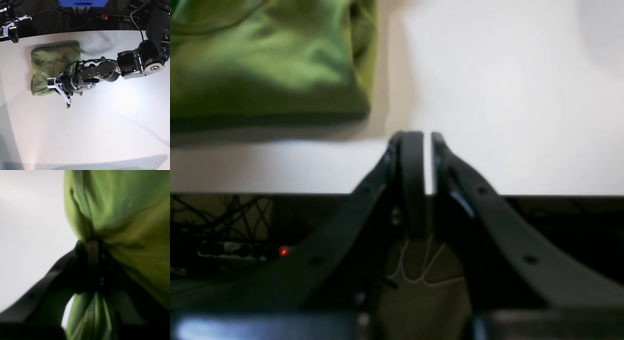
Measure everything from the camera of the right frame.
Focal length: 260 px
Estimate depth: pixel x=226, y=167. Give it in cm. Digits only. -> 20.2
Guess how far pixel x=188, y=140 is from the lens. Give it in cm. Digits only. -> 21.0
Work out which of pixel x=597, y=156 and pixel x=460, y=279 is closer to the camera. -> pixel x=597, y=156
